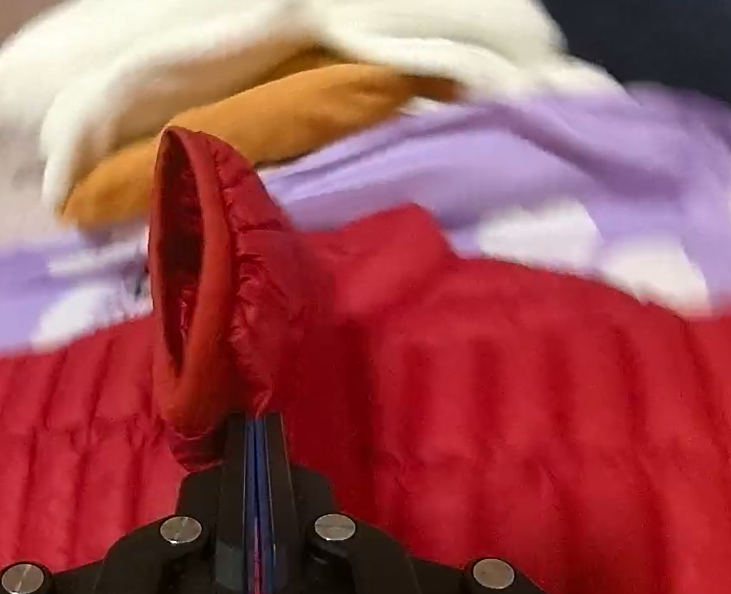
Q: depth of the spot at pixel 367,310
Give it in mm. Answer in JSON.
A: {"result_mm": 277}
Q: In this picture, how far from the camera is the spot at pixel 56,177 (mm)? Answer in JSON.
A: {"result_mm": 332}
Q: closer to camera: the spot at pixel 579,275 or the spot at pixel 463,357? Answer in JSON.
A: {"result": "spot at pixel 463,357"}
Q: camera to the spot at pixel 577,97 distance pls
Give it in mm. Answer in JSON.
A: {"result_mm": 321}
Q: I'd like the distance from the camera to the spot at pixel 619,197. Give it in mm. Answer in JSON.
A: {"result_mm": 298}
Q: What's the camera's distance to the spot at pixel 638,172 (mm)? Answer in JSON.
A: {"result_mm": 289}
